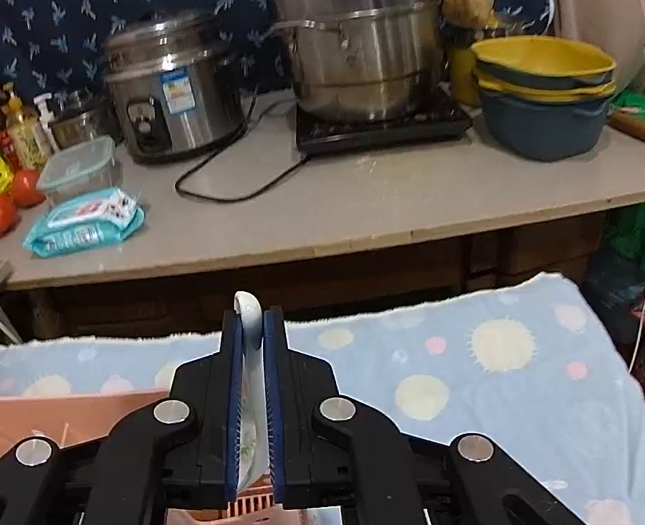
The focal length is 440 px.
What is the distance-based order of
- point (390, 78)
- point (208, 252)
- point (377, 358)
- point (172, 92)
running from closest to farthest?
1. point (377, 358)
2. point (208, 252)
3. point (390, 78)
4. point (172, 92)

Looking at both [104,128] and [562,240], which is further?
[104,128]

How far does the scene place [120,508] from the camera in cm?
4.8

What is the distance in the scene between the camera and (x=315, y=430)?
0.074 metres

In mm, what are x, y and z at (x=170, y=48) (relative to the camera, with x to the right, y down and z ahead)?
(-252, -365, 663)

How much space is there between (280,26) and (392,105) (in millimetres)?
211

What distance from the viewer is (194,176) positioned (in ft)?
2.325

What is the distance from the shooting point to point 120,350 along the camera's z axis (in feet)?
1.410

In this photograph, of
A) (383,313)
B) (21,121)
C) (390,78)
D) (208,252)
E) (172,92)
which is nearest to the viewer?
(383,313)

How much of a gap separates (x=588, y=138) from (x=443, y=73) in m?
0.347

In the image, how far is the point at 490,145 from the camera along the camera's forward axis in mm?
655

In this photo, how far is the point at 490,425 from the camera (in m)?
0.320

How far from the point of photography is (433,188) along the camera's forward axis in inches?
22.57

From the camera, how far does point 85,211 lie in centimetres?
57.8

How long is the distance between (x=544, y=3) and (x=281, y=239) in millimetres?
765

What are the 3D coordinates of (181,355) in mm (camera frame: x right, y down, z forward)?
(-137, 95, 421)

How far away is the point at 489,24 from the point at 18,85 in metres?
1.155

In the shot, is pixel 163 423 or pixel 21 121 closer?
pixel 163 423

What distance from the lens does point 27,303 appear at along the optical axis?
0.646 m

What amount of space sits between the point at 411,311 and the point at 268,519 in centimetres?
27.6

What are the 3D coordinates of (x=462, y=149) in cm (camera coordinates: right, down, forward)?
(22.4, -17.0, 65.7)

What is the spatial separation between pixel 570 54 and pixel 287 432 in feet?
2.513
